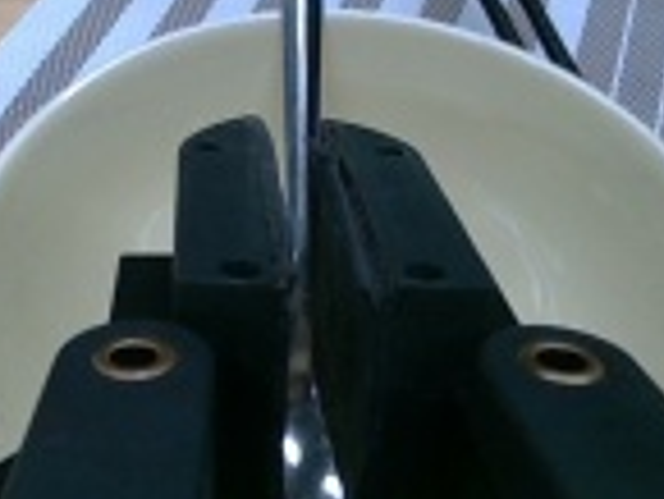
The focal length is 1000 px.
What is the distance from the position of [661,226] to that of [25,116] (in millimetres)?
160

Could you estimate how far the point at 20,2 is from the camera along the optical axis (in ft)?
0.918

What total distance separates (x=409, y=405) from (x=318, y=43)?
11.2 cm

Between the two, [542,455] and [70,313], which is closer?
[542,455]

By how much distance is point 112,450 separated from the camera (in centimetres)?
6.2

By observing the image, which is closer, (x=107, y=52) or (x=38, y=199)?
(x=38, y=199)

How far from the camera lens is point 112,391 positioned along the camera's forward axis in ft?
0.220

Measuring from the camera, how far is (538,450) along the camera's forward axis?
6.6 centimetres

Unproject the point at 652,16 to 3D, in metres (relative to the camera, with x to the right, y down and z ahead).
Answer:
(0.093, -0.069, 0.300)

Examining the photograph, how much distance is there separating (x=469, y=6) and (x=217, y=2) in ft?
0.243

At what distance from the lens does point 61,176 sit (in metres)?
0.165

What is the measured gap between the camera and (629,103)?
0.277 metres

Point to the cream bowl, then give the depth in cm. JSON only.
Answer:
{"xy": [524, 148], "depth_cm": 18.7}

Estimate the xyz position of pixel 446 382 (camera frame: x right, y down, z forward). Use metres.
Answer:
(0.009, 0.010, 0.080)

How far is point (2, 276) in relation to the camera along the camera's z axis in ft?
0.499

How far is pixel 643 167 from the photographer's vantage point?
0.172m
